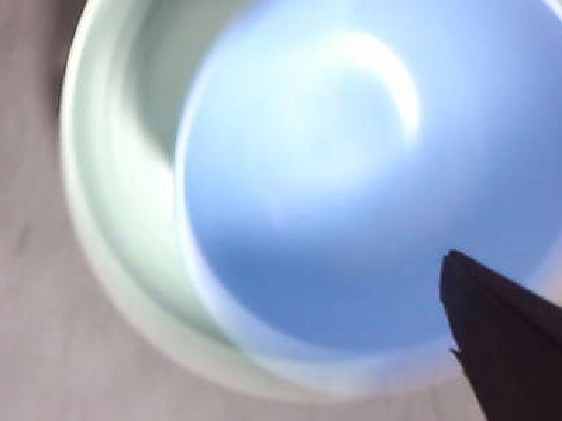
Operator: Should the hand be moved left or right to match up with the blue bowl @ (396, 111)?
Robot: Right.
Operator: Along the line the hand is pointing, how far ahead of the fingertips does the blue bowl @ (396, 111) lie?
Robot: ~121 millimetres.
